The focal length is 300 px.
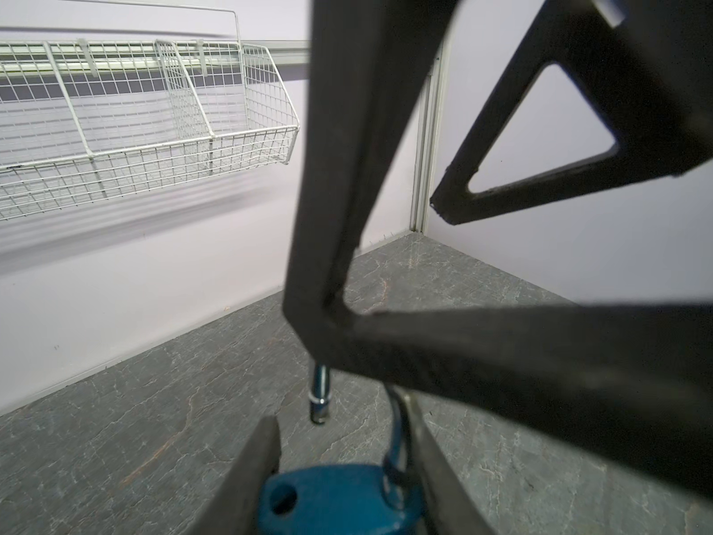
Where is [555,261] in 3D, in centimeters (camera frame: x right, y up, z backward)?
(38.0, 1.1, -60.9)

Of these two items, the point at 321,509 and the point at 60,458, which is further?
the point at 60,458

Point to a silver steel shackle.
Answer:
[320, 398]

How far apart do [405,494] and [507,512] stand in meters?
0.330

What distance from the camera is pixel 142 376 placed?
0.426m

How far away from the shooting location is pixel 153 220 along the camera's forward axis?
446 millimetres

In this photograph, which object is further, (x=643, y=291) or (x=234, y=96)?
(x=643, y=291)

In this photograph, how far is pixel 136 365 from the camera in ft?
1.457

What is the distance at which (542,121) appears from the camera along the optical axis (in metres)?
0.573

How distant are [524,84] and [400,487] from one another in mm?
120

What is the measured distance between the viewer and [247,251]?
0.568 meters

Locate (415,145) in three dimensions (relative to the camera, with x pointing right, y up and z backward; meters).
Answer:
(0.144, 0.287, -0.762)

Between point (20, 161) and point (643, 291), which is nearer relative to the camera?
point (20, 161)

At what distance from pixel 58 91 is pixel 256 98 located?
0.794 ft

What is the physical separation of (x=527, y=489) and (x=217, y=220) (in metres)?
0.543

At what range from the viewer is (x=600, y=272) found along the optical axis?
22.17 inches

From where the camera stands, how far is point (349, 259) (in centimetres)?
4.9

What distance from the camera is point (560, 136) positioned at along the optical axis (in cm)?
56.0
